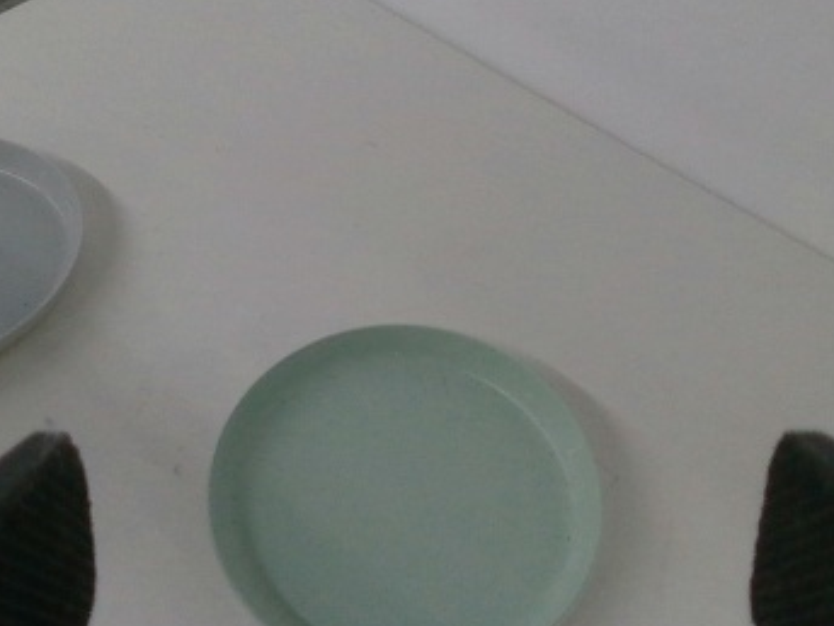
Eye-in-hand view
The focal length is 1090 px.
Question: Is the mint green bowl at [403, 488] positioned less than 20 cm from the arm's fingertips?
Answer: nope

